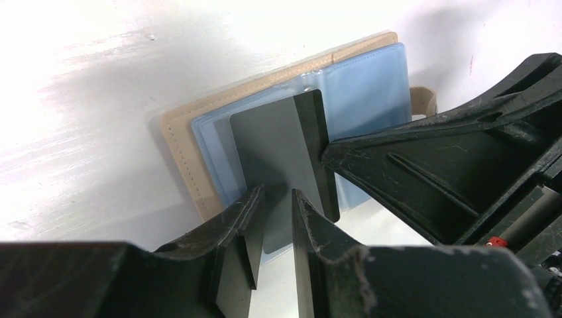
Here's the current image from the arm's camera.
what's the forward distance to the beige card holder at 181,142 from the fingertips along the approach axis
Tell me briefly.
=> Close to 1.1 cm.
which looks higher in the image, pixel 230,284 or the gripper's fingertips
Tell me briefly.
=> The gripper's fingertips are higher in the image.
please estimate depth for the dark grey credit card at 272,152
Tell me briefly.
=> Depth: 15.6 cm.
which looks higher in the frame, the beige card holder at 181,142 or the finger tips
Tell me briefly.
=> In the frame, the beige card holder at 181,142 appears higher than the finger tips.
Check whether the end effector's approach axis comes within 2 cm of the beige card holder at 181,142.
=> No
